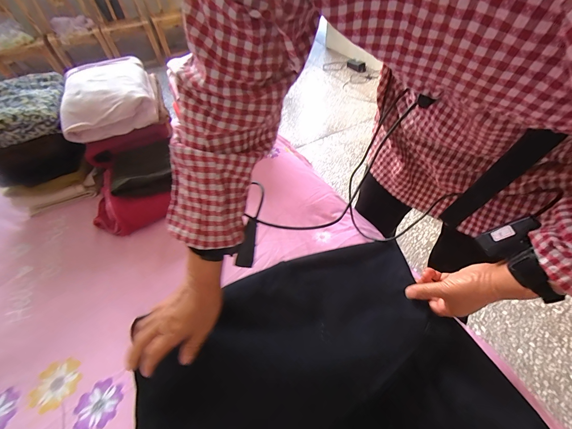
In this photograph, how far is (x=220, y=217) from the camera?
1.023 feet

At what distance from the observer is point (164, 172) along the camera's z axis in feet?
1.746

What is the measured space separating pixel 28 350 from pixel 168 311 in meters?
0.284

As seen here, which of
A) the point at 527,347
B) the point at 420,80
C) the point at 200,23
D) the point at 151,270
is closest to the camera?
the point at 200,23

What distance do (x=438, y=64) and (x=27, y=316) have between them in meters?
0.700

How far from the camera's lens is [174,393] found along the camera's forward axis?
35.8 centimetres

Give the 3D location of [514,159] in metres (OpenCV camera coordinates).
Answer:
(0.287, -0.069, 0.321)

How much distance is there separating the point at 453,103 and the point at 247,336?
45.1cm

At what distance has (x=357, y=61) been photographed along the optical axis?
204.5 centimetres

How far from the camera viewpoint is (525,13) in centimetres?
16.3

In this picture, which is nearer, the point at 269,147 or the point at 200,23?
the point at 200,23

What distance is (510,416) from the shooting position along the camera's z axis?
32.5 cm

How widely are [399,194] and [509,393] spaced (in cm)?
37.4

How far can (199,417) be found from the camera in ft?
1.125

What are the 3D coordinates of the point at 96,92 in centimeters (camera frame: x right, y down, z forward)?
(-40.5, -26.2, 54.6)

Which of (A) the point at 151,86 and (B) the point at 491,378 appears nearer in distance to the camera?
(B) the point at 491,378

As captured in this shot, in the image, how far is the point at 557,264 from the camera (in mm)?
282

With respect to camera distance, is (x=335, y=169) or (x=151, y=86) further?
(x=335, y=169)

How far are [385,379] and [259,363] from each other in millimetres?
179

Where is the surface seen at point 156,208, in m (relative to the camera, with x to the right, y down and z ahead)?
(-0.280, -0.012, 0.553)

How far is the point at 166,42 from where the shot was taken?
88.77 inches

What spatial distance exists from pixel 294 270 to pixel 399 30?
35.9 centimetres

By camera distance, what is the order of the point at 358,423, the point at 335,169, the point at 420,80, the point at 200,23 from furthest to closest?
1. the point at 335,169
2. the point at 358,423
3. the point at 420,80
4. the point at 200,23
